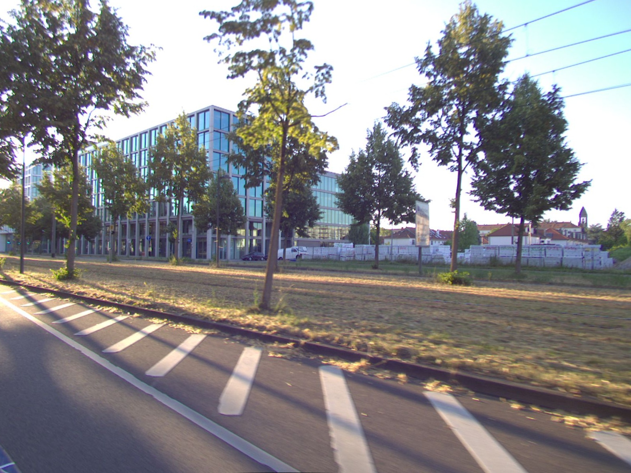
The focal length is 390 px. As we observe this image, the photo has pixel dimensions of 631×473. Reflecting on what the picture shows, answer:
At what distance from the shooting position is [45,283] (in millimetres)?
12743

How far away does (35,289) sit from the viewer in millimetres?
11663

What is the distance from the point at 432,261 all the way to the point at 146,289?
117ft

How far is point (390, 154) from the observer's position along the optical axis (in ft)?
99.8

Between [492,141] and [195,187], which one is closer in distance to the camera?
[492,141]

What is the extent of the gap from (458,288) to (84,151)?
14530 mm

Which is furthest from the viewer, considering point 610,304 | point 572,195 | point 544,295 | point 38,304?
point 572,195

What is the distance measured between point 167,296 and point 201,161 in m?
19.2

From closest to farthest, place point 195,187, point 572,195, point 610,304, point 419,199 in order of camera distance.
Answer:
point 610,304 → point 572,195 → point 195,187 → point 419,199

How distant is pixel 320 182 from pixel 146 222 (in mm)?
60523

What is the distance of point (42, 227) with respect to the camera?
71726 millimetres

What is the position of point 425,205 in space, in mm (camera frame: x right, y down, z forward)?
(7583, -2058, 27845)

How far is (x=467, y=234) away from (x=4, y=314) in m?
54.3

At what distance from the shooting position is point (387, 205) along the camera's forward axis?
30155 millimetres

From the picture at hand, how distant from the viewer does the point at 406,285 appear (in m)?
15.4

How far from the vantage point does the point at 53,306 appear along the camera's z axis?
29.7 ft

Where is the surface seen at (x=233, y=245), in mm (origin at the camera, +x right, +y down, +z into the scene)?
(-15018, 1635, 70955)

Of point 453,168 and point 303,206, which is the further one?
point 303,206

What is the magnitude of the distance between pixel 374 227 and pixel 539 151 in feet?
40.2

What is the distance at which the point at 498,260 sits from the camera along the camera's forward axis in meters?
37.2

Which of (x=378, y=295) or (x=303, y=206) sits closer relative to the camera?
(x=378, y=295)

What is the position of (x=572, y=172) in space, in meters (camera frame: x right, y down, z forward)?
(15.13, -3.69, 24.45)

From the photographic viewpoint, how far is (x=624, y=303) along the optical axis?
1043 centimetres
